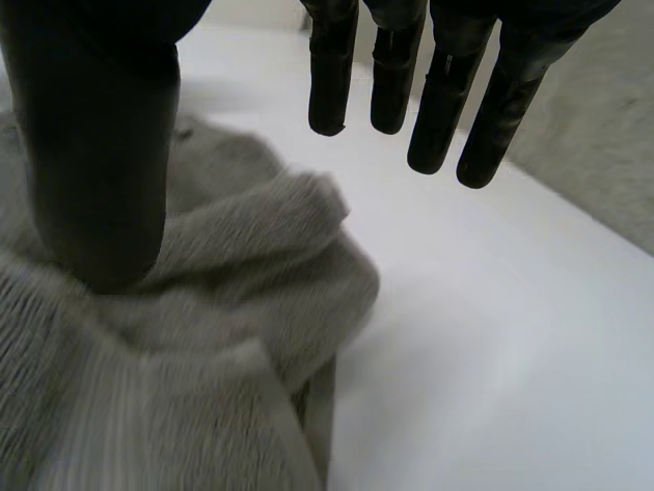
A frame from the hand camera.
Which sits further from the lens, pixel <387, 138> or pixel <420, 357>?
=> pixel <387, 138>
I want to know how far pixel <336, 373> is from pixel <387, 138>.
=> approximately 42.1 cm
Looking at this photo, is pixel <616, 414> farther from the camera than pixel <406, 147>? (yes/no)
=> no
Tell me how far into the scene pixel <568, 115> sits, measured from the camera.
=> approximately 60.3 cm
Compute the depth of pixel <491, 283> in camera coordinates.
=> approximately 39.6 cm
What distance is pixel <336, 373> from the camera at?
=> approximately 26.7 cm
